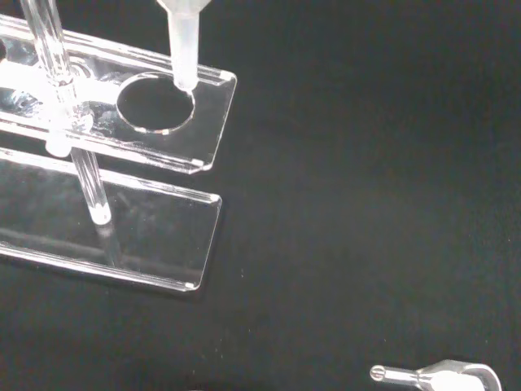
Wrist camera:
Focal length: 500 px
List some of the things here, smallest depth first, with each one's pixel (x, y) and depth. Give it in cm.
1. clear glass tube: [42, 18], 26.8 cm
2. clear acrylic rack: [90, 95], 29.3 cm

